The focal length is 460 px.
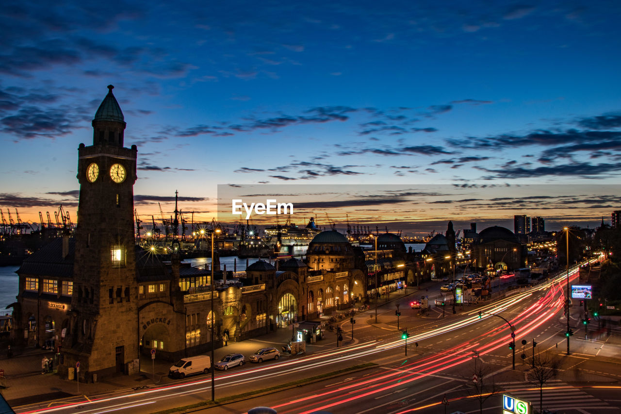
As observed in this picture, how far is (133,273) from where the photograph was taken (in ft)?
169

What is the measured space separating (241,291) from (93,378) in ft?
76.1

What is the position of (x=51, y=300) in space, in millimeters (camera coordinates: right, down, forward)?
(-32723, 11755, 58562)

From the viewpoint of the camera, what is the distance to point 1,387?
4303 cm

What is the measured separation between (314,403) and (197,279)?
101 feet

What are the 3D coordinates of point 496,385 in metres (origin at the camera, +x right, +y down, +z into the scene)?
(17.29, 16.59, 43.12)

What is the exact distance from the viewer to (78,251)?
1988 inches

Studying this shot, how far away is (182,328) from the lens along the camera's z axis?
55.8m

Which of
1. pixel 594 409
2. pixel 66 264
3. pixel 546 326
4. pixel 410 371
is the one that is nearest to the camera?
pixel 594 409

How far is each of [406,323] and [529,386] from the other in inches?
1419

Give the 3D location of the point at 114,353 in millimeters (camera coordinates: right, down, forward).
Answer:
(-20458, 15261, 48500)

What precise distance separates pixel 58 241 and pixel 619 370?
7013 centimetres

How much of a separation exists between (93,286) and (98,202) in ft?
29.0

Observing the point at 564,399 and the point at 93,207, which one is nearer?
the point at 564,399

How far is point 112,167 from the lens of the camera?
165 feet

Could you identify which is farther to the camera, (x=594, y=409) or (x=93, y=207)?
(x=93, y=207)

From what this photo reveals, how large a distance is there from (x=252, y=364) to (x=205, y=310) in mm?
10298

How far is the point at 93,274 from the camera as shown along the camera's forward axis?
49.1m

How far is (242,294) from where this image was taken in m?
65.6

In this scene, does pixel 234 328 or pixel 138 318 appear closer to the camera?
pixel 138 318

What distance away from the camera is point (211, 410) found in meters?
36.4

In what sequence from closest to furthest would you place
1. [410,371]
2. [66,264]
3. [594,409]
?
[594,409]
[410,371]
[66,264]

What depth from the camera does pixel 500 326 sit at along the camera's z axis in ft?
246
